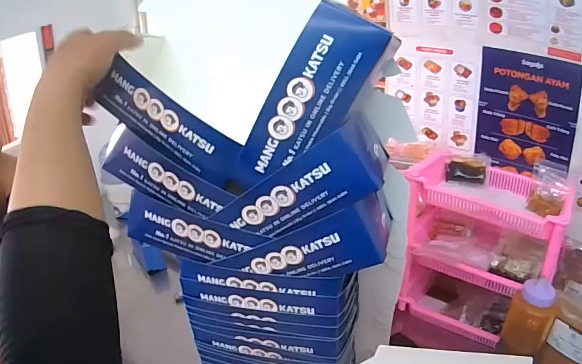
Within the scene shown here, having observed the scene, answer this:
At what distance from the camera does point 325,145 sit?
32.6 centimetres

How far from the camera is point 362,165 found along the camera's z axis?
33.2 centimetres

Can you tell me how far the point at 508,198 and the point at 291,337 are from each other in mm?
572

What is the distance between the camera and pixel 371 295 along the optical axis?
1.687 ft

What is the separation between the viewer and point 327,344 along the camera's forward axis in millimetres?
401

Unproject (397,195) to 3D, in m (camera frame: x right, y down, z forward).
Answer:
(0.117, 0.013, 0.447)

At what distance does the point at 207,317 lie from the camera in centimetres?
42.9

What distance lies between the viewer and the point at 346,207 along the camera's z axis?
0.341m

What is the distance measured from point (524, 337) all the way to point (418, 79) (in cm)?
57.6

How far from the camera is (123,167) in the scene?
1.254 ft

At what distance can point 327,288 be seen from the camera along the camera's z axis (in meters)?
0.375

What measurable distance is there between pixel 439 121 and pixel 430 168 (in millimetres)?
115

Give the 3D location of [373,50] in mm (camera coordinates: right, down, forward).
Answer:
(59, -100, 296)

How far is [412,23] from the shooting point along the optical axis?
0.839 metres

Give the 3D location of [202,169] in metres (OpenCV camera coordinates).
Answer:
(-0.077, -0.012, 0.359)
